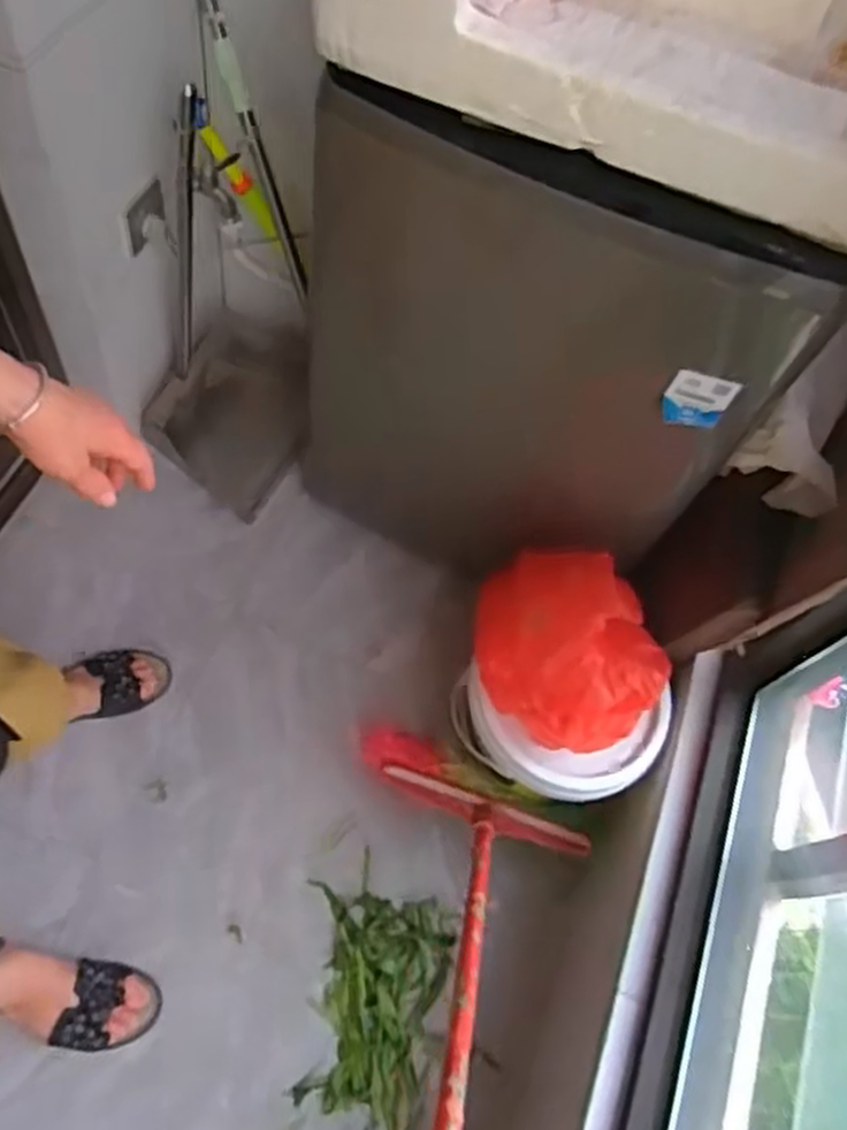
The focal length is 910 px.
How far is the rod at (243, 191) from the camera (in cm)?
136.3
